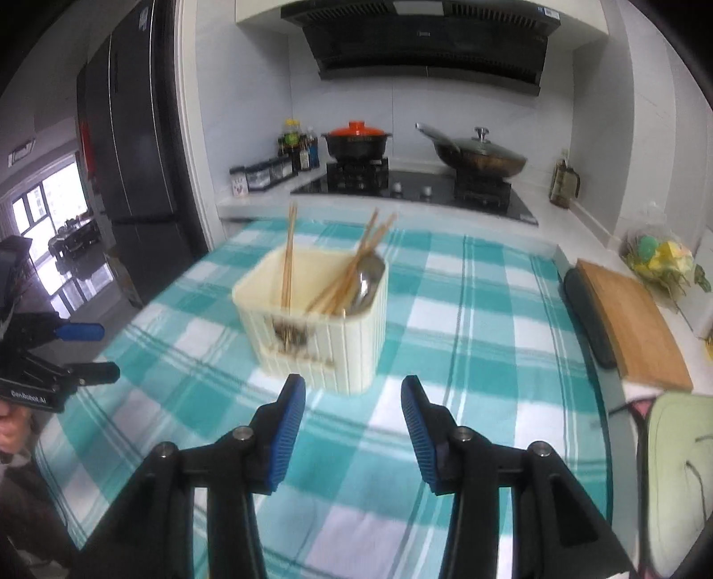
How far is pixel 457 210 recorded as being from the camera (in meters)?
0.65

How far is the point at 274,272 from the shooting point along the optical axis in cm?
35.2

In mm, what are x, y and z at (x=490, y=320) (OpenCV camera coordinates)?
(226, 21, 406)

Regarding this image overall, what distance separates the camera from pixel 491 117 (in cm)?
79.0

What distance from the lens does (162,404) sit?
301mm

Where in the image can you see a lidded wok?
(479, 153)

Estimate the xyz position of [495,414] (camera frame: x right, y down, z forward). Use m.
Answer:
(0.173, 0.129, 0.281)

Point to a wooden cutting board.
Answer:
[633,320]

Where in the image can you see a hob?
(415,187)

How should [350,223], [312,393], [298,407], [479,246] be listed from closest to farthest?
[298,407], [312,393], [479,246], [350,223]

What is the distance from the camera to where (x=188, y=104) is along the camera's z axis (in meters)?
0.53

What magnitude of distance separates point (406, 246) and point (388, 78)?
2.723 ft

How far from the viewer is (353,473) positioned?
0.25 m

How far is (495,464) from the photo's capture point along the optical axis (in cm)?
6.0

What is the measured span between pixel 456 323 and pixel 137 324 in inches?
23.58

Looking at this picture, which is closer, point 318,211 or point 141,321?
point 141,321

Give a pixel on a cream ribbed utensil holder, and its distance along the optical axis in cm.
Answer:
(312, 338), 26.8 cm

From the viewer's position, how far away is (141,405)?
295 mm

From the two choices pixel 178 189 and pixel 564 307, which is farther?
pixel 178 189

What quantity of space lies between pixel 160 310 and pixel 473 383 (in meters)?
0.57

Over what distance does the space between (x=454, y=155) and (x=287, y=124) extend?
75.9 centimetres

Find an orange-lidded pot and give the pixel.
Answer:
[357, 140]

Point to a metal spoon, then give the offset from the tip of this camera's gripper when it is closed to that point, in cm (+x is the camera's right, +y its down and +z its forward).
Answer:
(368,280), offset (1.8, -6.8, 19.0)
